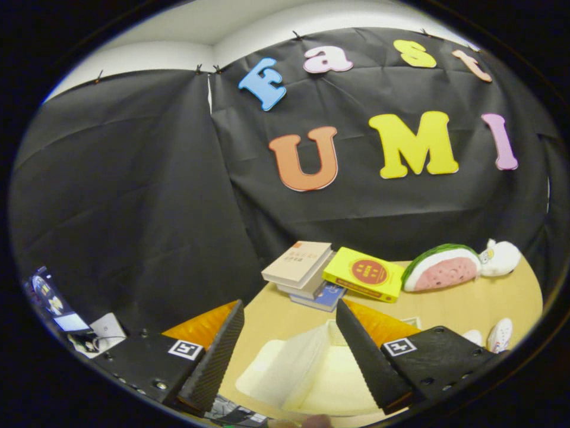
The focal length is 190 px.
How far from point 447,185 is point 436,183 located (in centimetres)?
5.6

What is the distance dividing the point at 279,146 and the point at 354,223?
570mm

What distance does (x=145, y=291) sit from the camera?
2.064 feet

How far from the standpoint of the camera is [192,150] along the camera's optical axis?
2.832ft

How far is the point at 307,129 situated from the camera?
2.755ft

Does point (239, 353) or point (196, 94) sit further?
point (196, 94)

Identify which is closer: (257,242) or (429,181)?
(429,181)

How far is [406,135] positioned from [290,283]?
817mm

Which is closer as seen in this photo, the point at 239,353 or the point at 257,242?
the point at 239,353

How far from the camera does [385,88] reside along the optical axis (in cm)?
58.0

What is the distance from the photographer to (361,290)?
20.06 inches

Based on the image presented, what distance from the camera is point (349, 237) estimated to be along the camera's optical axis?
34.13 inches

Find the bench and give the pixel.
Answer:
[442, 306]

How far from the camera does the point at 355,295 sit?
0.559 meters

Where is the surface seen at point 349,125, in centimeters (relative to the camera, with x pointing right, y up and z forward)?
(28.4, 45.8, 74.1)

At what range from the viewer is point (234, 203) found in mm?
1034

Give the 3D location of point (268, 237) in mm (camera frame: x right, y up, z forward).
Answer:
(-92, -150, 1060)

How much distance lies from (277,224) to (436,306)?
856mm
